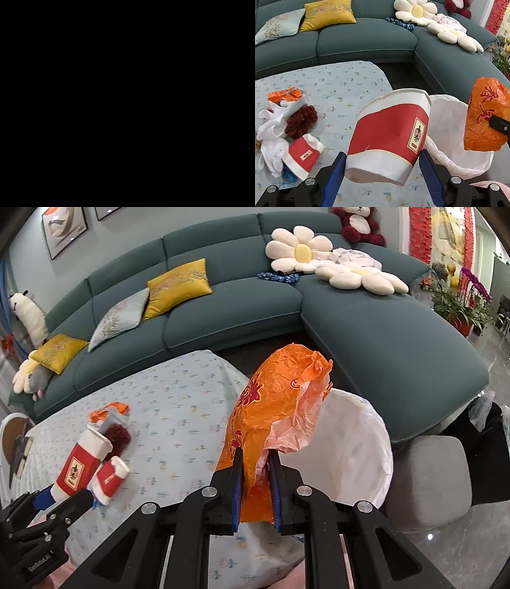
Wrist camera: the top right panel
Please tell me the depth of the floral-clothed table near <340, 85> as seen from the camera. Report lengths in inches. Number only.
17
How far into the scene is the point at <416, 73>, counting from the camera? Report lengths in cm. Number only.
129
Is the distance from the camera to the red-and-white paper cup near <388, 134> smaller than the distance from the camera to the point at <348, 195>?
Yes
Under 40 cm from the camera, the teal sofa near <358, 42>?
No
